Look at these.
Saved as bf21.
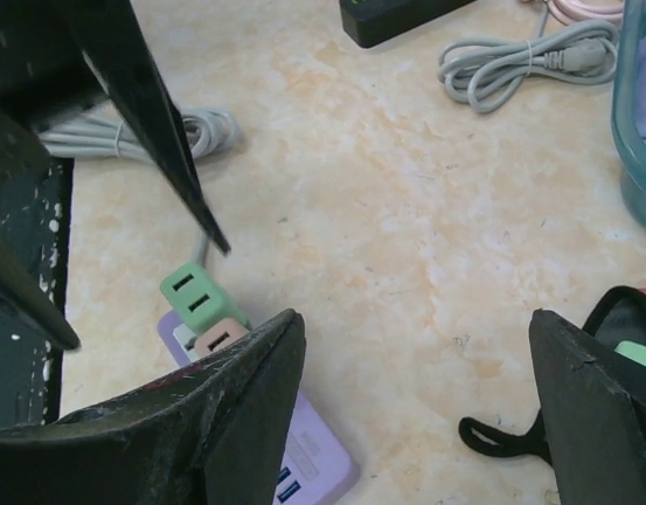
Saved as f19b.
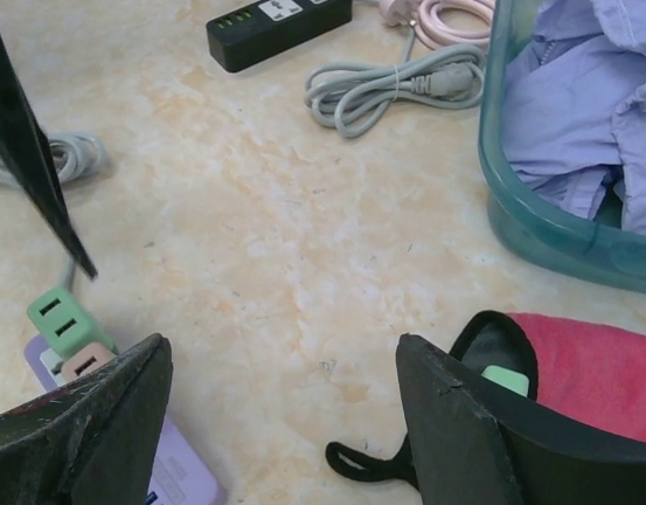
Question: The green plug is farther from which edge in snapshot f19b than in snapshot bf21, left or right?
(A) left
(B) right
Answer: (B)

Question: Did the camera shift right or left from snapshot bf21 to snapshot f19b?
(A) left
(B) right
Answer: (B)

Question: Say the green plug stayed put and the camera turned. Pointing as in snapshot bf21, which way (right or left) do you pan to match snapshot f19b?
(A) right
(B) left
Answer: (A)

